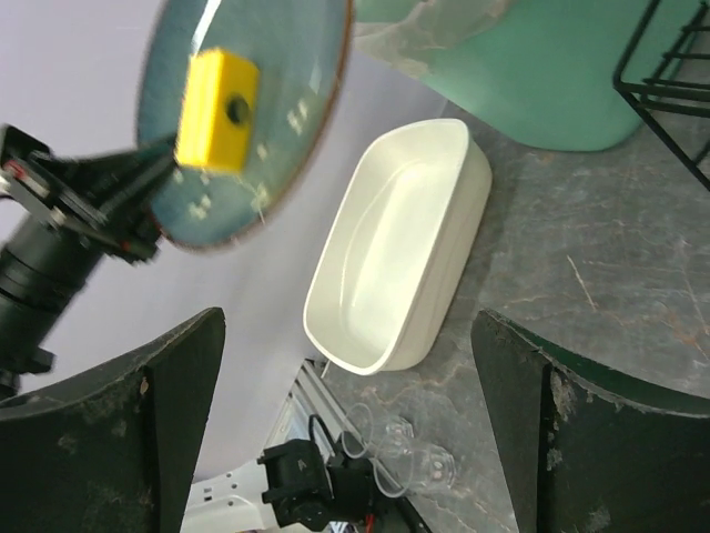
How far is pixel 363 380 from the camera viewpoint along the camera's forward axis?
2.197ft

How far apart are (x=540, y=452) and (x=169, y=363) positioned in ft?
0.293

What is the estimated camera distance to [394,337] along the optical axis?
0.506 m

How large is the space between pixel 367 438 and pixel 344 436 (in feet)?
0.145

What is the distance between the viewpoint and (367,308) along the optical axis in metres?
0.715

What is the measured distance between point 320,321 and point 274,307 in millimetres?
123

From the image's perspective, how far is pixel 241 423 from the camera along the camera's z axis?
2.699 ft

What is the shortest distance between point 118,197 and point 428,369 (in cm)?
41.5

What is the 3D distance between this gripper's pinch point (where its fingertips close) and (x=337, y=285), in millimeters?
605

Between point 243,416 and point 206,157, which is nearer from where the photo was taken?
point 206,157

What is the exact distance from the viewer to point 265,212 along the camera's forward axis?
0.221 m

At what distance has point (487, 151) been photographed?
0.604 metres

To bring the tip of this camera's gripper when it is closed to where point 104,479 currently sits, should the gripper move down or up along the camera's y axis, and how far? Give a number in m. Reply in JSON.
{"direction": "down", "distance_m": 0.020}

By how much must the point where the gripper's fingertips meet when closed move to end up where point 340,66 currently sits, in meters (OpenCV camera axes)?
(-0.004, -0.110, 0.047)

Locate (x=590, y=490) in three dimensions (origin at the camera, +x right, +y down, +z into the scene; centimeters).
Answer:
(4.3, 4.0, 7.7)

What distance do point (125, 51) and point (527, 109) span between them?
53.0 cm

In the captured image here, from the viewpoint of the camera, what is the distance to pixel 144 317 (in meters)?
0.696

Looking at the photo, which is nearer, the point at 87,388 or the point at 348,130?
the point at 87,388

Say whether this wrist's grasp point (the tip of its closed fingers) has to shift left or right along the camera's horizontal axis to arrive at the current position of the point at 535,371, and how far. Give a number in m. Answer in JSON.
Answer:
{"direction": "right", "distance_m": 0.044}

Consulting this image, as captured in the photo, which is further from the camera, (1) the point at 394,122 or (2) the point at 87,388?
(1) the point at 394,122

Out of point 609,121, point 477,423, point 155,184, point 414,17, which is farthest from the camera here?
point 477,423

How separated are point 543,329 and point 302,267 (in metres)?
0.455

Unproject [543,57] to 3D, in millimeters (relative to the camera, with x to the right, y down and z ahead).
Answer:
(155, -171, 350)

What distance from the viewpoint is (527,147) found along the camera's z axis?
543 mm

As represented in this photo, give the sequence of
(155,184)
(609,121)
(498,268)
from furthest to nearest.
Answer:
1. (498,268)
2. (609,121)
3. (155,184)

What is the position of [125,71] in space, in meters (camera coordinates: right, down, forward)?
(-0.315, -0.271, 0.594)

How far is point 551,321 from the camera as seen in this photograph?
1.437 feet
